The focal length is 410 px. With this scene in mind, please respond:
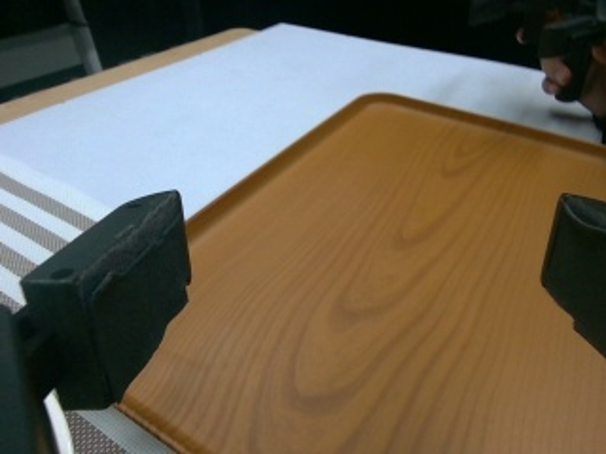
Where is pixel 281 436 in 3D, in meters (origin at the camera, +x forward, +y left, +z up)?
(0.173, 0.009, -0.088)

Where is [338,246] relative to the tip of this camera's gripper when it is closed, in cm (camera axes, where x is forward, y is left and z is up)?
(15.3, -0.3, -0.6)

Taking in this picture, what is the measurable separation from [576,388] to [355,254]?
0.448ft

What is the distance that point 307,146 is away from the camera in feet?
1.19

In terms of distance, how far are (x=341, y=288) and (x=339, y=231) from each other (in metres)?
0.05

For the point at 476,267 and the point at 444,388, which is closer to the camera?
the point at 444,388

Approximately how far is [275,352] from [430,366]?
0.08 m

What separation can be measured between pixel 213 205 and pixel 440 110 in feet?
0.86

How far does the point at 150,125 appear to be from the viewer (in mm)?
406

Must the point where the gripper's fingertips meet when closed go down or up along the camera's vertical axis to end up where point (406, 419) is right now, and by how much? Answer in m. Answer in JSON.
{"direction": "down", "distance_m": 0.078}

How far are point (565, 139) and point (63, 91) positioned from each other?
54.8cm

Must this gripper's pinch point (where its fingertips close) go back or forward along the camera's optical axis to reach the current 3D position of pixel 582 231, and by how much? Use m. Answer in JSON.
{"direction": "back", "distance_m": 0.035}

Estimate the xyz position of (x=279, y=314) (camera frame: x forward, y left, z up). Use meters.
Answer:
(0.222, 0.012, -0.047)

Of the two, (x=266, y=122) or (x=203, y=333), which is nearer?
(x=203, y=333)

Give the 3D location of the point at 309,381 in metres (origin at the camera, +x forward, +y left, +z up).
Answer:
(0.192, -0.003, -0.072)

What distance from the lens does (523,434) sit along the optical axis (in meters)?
0.17

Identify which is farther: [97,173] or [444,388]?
[97,173]

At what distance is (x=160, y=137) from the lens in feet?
1.27

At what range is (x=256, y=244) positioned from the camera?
26.7cm

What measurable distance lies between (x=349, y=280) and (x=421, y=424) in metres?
0.09

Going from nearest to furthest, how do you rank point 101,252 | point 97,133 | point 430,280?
point 101,252, point 430,280, point 97,133

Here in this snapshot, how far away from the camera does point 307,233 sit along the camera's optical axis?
0.28m

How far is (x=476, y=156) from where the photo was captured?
13.87 inches

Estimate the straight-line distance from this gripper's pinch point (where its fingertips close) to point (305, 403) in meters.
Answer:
0.10

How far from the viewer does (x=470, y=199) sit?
304mm

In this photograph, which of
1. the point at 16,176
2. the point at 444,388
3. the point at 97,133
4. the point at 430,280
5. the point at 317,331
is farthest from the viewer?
the point at 97,133

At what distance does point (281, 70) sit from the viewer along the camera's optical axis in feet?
1.73
